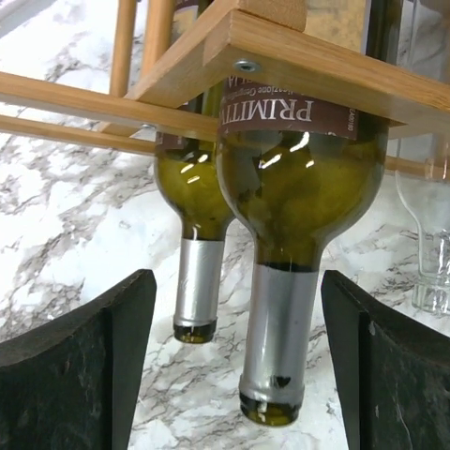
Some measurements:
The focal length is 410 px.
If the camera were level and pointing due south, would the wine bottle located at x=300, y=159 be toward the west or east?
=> West.
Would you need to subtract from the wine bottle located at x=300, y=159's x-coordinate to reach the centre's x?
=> Yes.
